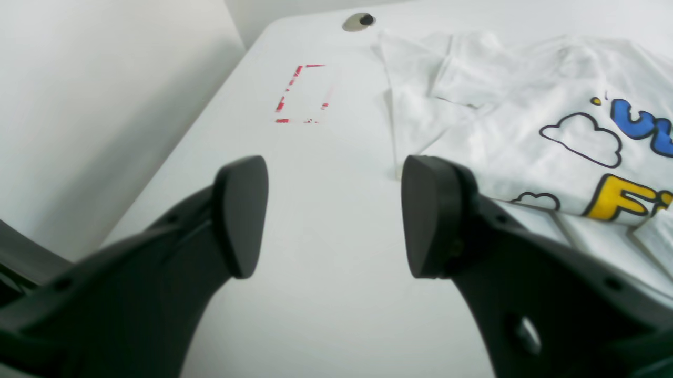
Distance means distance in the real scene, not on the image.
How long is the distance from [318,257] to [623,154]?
0.935ft

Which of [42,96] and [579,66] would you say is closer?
[579,66]

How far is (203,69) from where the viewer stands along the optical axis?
0.701 metres

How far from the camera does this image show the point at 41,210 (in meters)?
0.442

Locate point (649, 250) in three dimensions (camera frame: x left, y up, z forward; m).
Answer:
(-0.221, -0.042, 0.201)

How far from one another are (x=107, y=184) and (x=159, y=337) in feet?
1.996

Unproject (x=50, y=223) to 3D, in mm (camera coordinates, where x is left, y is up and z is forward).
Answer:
(472, -51, 454)

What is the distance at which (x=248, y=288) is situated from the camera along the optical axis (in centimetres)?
26.8

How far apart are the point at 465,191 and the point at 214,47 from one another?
828 millimetres

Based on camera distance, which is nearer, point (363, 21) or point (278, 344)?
point (278, 344)

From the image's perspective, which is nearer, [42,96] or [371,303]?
[371,303]

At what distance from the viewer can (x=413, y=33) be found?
0.500 m

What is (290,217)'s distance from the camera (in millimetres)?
309

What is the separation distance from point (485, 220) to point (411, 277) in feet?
0.584

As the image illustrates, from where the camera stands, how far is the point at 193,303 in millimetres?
78

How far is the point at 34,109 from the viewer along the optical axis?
426 mm

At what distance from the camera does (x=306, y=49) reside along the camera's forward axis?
56.3cm

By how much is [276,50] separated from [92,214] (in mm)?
469

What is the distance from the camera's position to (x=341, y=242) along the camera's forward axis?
0.901ft

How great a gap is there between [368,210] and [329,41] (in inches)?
16.58

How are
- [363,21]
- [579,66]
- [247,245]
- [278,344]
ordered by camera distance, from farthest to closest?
[363,21], [579,66], [278,344], [247,245]

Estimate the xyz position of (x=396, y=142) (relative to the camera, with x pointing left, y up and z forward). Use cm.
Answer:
(-6.3, 5.8, 33.5)

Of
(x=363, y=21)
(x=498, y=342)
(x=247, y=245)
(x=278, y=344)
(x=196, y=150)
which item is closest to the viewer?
(x=498, y=342)
